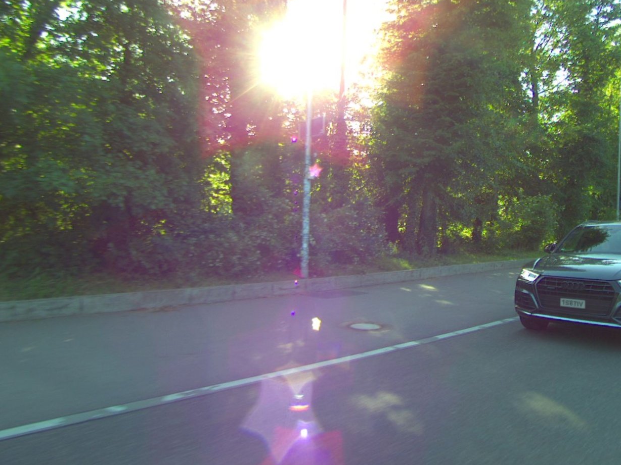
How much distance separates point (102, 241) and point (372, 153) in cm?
1066

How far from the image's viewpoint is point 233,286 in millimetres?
10273

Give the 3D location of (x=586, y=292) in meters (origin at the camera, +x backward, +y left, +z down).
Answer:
(-6.71, -3.59, 0.75)

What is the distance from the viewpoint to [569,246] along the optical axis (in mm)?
8148

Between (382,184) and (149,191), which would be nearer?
(149,191)

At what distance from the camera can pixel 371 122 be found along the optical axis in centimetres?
1949

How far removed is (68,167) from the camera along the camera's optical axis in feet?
26.5

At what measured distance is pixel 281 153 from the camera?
14878 millimetres

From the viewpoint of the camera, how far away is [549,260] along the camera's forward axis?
7.39 meters

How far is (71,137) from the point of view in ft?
26.7

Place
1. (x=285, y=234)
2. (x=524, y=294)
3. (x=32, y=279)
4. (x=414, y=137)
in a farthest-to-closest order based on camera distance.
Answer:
(x=414, y=137) > (x=285, y=234) > (x=32, y=279) > (x=524, y=294)

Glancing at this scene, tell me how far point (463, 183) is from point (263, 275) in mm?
11563

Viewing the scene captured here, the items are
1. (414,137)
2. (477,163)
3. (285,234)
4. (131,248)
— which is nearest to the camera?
(131,248)

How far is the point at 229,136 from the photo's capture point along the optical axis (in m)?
15.5

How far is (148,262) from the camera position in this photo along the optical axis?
32.3 feet

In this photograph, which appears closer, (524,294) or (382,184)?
(524,294)

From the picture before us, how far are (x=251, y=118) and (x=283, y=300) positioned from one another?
7009 mm

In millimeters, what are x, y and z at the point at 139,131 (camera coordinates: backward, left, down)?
(-9871, 3423, -1945)

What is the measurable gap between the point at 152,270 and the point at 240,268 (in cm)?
187

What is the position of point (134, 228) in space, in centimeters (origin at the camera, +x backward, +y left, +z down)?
(-1067, 380, -9)

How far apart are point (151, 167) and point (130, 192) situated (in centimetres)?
134

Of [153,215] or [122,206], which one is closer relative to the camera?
[122,206]

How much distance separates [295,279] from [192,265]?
2.38m
